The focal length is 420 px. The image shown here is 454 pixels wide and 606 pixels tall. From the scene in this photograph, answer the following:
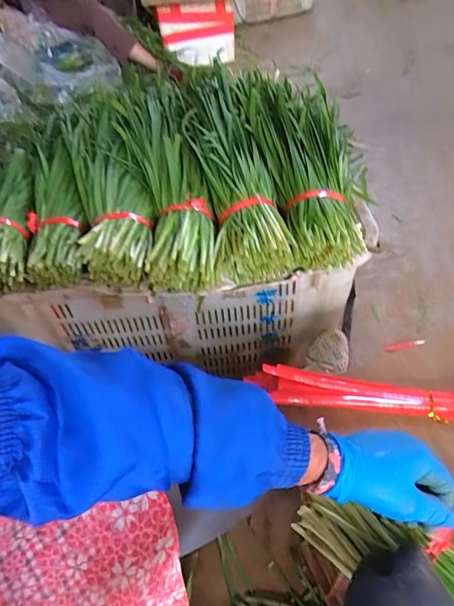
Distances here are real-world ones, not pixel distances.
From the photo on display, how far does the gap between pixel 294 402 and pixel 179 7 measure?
1864 mm

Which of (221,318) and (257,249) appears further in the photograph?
(221,318)

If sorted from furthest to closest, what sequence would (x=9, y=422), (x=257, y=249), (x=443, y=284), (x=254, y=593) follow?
1. (x=443, y=284)
2. (x=254, y=593)
3. (x=257, y=249)
4. (x=9, y=422)

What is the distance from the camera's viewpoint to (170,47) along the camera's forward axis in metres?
2.09

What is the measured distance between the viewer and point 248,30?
7.725ft

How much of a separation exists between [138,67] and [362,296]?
1.63 metres

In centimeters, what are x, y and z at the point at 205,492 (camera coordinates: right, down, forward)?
(-1.6, 13.9, 31.1)

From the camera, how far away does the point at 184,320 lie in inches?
28.69

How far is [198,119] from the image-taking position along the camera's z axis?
0.67m

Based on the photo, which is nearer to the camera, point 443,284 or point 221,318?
point 221,318

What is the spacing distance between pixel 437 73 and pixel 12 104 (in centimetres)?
162.9

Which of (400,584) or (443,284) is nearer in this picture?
(400,584)

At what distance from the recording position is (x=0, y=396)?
23.6cm

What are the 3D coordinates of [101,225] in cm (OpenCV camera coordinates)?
(-17.6, -10.9, 59.4)

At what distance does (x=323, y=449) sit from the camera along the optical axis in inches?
13.16

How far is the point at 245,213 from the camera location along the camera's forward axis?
1.916 feet

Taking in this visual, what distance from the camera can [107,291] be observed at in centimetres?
61.4

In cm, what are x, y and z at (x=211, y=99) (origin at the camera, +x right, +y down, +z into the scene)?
(-2.7, -33.8, 70.6)

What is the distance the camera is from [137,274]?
1.944 feet

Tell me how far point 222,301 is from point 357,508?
0.39 meters

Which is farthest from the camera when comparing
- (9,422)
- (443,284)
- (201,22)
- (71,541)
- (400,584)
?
(201,22)

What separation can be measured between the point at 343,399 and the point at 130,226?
14.45 inches

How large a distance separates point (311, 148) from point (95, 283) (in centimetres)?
37.1
